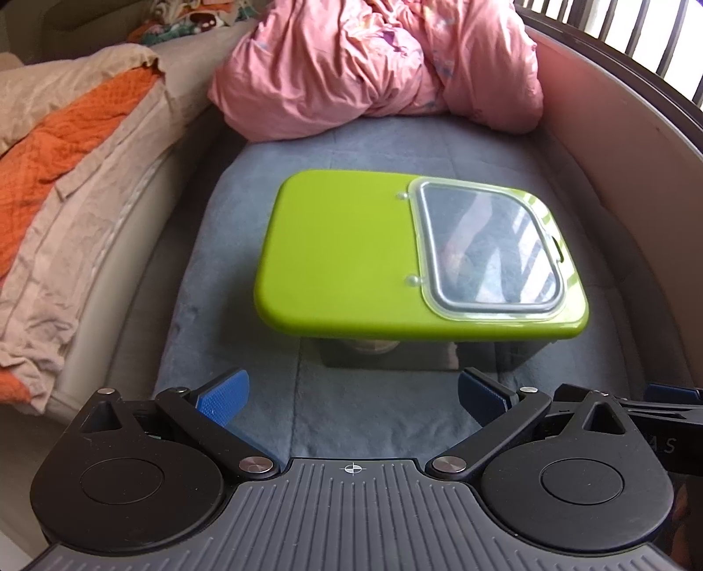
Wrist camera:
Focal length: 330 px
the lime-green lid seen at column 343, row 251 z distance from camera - 32.8 centimeters
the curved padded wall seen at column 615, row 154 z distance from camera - 50.0 centimeters
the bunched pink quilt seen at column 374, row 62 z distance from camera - 55.5 centimeters
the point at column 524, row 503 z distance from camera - 4.6 centimeters
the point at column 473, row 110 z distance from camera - 75.6 centimeters
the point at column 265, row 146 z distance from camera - 67.4 centimeters
